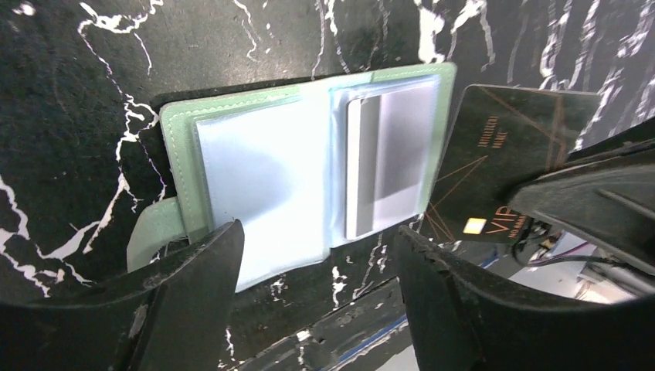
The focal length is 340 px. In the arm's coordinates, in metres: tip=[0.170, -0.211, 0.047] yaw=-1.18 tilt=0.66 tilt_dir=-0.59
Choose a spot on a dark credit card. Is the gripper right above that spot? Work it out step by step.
Dark credit card: pixel (519, 124)
Spot straight below the gripper: (290, 203)
Error right in the picture ~ 0.077 m
Error up in the picture ~ 0.045 m
Picture right, in the arm's axes = (cos(yaw), sin(yaw)) = (cos(-1.18), sin(-1.18)) = (0.381, -0.925)
Picture up, in the arm's axes = (-sin(yaw), cos(yaw)) = (0.925, 0.381)
Move = error right * picture right + error up * picture up = 0.077 * (0.381, -0.925) + 0.045 * (0.925, 0.381) = (0.071, -0.054) m
Goal = tip + move = (0.170, -0.211) + (0.071, -0.054) = (0.241, -0.265) m
Length of the move = sqrt(0.071**2 + (-0.054)**2) = 0.089 m
Lined up (within 0.02 m)? 0.089 >= 0.02, so no
